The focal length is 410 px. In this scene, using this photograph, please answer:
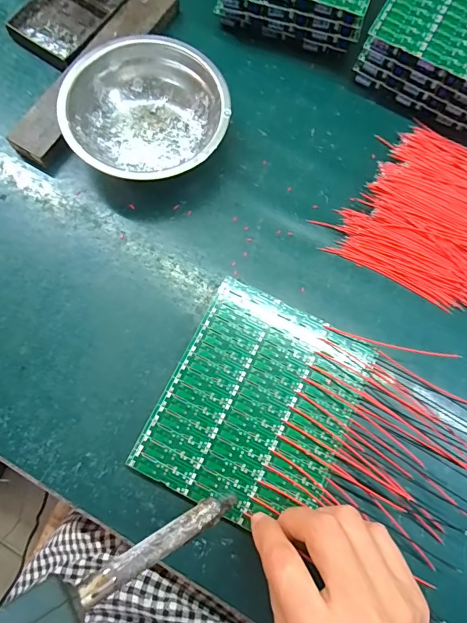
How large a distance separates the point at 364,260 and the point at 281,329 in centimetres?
9.4

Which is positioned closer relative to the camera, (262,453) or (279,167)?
(262,453)

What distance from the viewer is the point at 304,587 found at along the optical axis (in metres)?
0.198

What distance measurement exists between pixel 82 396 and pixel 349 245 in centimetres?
23.5

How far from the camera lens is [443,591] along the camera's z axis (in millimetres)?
268

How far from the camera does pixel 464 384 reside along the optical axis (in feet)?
1.001

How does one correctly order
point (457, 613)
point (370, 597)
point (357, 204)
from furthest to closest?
point (357, 204)
point (457, 613)
point (370, 597)

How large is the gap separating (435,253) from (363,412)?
0.138m

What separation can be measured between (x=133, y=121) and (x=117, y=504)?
307 millimetres

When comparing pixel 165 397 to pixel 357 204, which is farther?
pixel 357 204

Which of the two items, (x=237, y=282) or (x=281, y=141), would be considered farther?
(x=281, y=141)

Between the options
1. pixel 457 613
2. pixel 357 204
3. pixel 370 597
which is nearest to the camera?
pixel 370 597

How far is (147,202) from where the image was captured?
33.2cm

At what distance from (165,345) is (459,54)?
0.323 metres

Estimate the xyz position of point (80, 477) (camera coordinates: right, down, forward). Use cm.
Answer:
(-10.5, 11.4, 27.8)

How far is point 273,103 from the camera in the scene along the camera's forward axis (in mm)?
362

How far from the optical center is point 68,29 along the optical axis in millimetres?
367

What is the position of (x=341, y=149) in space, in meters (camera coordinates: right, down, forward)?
(0.095, -0.142, 0.355)

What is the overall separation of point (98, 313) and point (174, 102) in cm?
19.7

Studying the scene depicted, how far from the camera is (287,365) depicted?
0.958ft

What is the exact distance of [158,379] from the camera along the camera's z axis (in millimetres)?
299

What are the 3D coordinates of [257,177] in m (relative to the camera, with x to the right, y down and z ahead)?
(0.021, -0.115, 0.347)

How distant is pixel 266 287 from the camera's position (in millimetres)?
317
